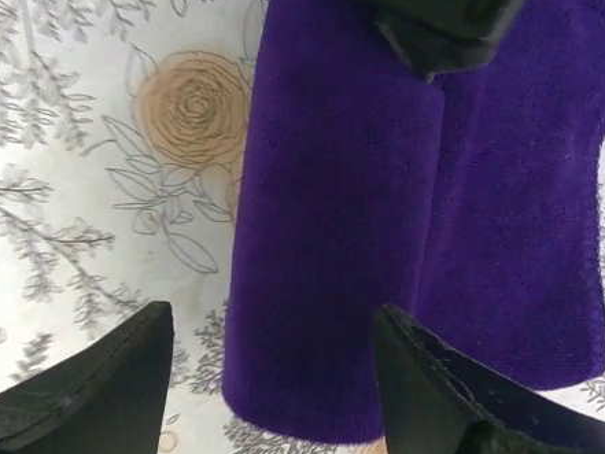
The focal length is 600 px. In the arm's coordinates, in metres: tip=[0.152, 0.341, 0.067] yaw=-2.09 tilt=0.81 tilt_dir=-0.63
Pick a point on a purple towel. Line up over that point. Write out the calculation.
Purple towel: pixel (420, 183)
Going straight down, the gripper lands at: (266, 307)
Offset right in the image ≈ 0.041 m
Offset up in the image ≈ 0.034 m
Image right, in the arm's axes = (cos(yaw), sin(yaw)) = (cos(-2.09), sin(-2.09)) = (-0.496, -0.868)
Image up, in the arm's axes = (-sin(yaw), cos(yaw)) = (0.868, -0.496)
Move = offset right × image right + offset up × image up = 0.041 × (-0.496, -0.868) + 0.034 × (0.868, -0.496) = (0.009, -0.052) m
Goal = tip + move = (0.152, 0.341) + (0.009, -0.052) = (0.161, 0.289) m
Distance to move = √(0.009² + (-0.052)²) = 0.053 m
Already lined up (within 0.02 m)? 0.053 ≥ 0.02, so no
